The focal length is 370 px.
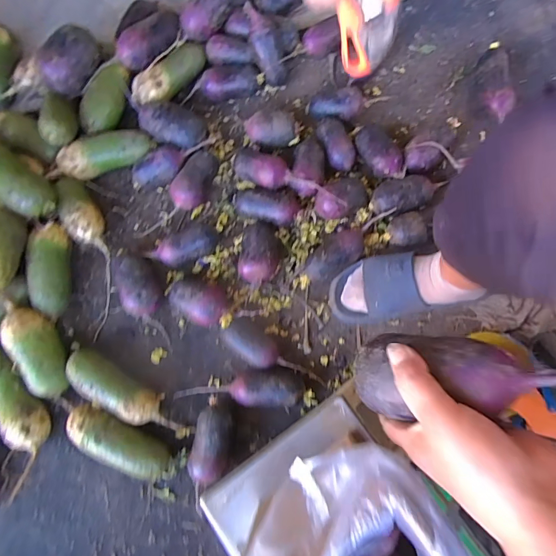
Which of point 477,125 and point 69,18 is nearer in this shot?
point 477,125

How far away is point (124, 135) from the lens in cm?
67.7

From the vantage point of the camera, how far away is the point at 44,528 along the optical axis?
0.59 metres

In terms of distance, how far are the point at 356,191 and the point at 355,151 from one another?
8.6 centimetres

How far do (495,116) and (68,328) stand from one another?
2.801 ft

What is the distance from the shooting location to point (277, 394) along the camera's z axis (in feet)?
1.87

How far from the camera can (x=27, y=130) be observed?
2.251 ft

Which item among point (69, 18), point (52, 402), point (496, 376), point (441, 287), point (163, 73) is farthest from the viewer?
point (69, 18)

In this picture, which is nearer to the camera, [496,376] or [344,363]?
[496,376]

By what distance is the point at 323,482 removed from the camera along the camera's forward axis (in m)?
0.29

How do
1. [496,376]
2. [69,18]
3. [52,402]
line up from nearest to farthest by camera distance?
[496,376] → [52,402] → [69,18]

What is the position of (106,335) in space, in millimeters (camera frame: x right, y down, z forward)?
(-300, 100, 657)

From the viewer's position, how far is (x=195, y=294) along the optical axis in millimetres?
603

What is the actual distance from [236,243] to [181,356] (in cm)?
21.9

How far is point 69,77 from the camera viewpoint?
2.127 feet

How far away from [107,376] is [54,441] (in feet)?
0.48

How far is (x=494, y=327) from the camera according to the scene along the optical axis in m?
0.60

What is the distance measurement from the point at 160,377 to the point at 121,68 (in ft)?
1.88

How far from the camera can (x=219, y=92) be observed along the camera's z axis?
714mm

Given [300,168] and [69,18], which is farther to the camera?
[69,18]

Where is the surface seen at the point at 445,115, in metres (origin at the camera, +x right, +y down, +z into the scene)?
(0.318, -0.308, 0.708)

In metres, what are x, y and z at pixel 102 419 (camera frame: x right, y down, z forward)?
(-0.269, 0.217, 0.575)

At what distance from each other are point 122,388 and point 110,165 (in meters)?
0.40
